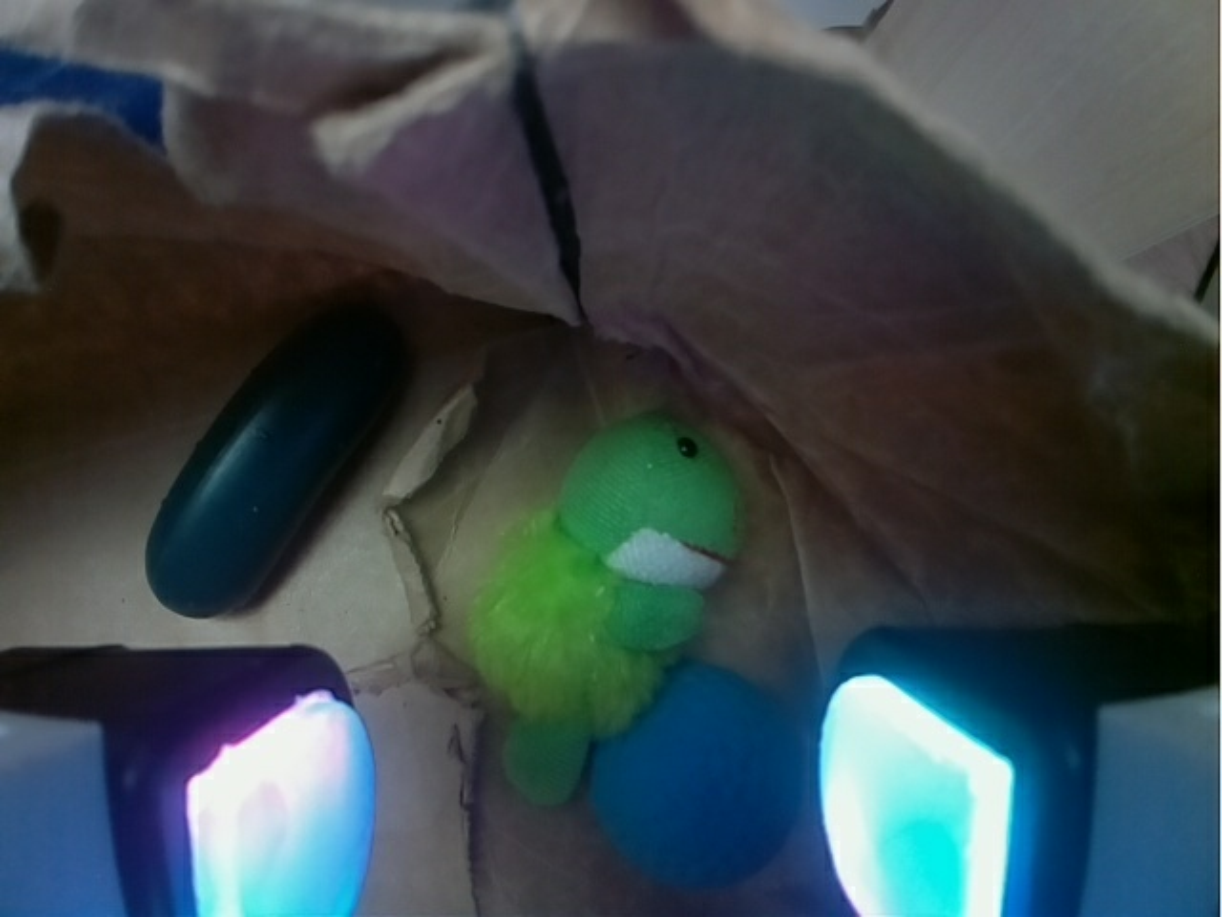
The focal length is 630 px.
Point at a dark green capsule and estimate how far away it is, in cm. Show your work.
Location: (272, 461)
Opposite edges: (168, 608), (378, 308)
Size in pixels = √((378 - 168)² + (608 - 308)²) = 366 px
True size ≈ 7.4 cm
Depth = focal length × true size / size in pixels = 630 × 7.4 / 366 = 12.7 cm
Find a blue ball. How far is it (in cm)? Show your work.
Location: (703, 774)
Opposite edges: (628, 859), (783, 704)
Size in pixels = √((783 - 628)² + (859 - 704)²) = 219 px
True size ≈ 4.1 cm
Depth = focal length × true size / size in pixels = 630 × 4.1 / 219 = 11.8 cm
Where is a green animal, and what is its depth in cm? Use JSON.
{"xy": [608, 593], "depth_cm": 10.7}
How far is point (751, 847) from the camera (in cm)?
10.9
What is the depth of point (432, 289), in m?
0.14
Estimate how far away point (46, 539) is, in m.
0.13
